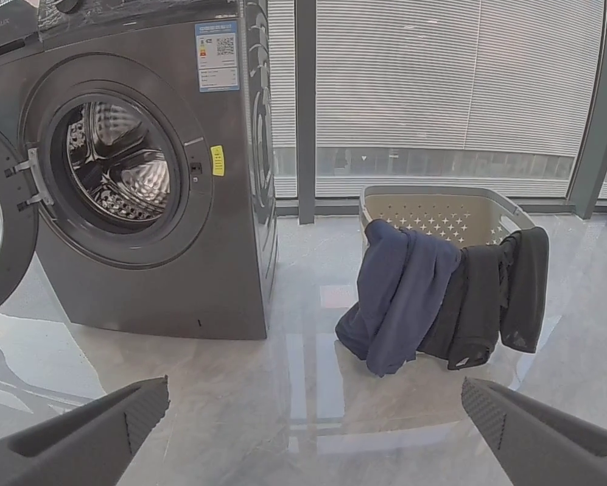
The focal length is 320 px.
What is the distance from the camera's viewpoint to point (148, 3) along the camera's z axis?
1.252 feet

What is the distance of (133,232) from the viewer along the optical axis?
64.6cm

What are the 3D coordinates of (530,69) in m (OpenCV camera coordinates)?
(1.035, -0.775, 1.109)

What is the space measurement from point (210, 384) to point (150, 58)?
2.242 ft

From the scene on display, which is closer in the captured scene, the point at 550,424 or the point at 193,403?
the point at 550,424

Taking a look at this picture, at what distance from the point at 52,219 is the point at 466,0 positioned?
1.588 meters

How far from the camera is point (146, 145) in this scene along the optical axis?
2.630ft

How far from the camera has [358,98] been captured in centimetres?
121.0

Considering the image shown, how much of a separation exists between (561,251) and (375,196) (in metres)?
0.993

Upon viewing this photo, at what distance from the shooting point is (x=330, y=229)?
1293 millimetres

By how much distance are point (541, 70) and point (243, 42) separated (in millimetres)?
1450

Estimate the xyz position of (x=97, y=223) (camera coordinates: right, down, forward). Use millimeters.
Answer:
(-469, -40, 642)

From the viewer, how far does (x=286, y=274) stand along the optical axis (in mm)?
1050

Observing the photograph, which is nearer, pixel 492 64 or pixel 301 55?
pixel 301 55

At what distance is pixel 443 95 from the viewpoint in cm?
119.5

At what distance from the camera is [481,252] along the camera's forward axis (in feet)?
1.849

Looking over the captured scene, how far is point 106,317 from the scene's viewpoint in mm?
767

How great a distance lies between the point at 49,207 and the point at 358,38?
1.180 m

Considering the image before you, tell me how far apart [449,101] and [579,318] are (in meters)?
0.986

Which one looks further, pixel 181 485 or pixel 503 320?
pixel 503 320

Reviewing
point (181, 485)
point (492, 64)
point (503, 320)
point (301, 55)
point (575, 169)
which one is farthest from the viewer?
point (575, 169)

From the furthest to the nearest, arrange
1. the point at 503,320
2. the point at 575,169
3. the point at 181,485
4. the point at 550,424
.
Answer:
the point at 575,169
the point at 503,320
the point at 181,485
the point at 550,424

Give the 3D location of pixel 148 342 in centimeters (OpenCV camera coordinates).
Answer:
(-41.8, 27.3, 78.8)
